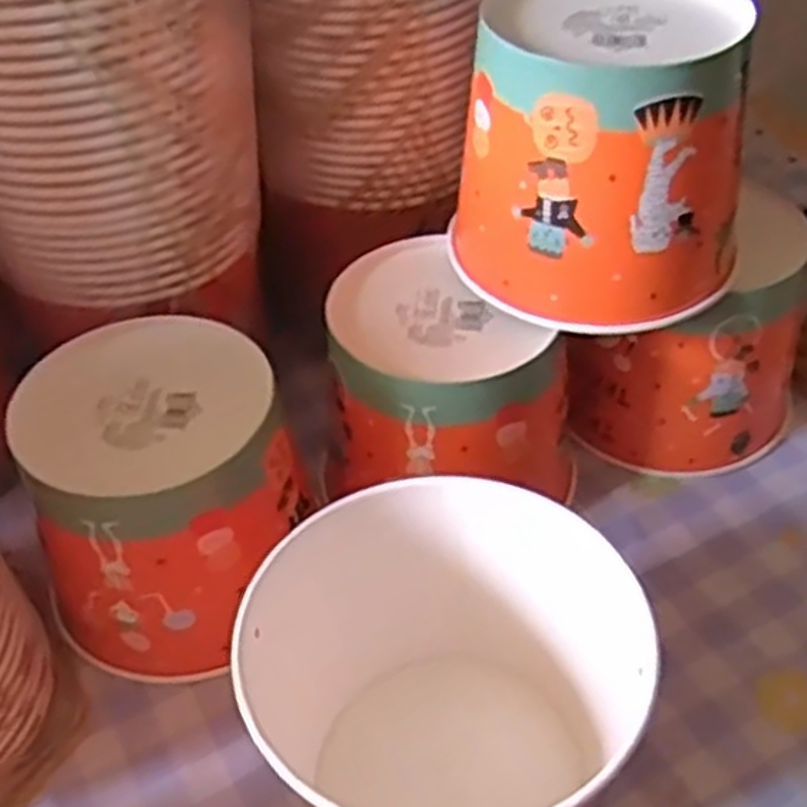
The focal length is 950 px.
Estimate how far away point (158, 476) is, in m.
0.451
